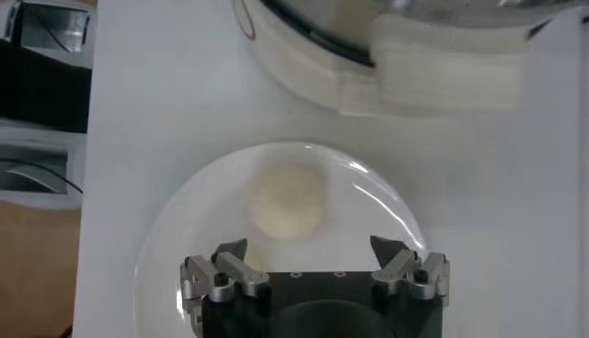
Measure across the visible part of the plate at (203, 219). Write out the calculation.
True size: about 27.0 cm
Edge pixels: (135, 271), (386, 182)
Size in pixels = sqrt((386 - 135)^2 + (271 - 182)^2) = 266 px
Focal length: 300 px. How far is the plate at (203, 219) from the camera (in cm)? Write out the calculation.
Depth = focal length * true size / size in pixels = 300 * 27.0 / 266 = 30.5 cm
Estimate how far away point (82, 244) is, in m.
0.314
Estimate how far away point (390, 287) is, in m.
0.147
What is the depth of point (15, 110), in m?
0.654
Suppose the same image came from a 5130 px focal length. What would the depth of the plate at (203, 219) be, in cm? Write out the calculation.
Depth = focal length * true size / size in pixels = 5130 * 27.0 / 266 = 520.7 cm
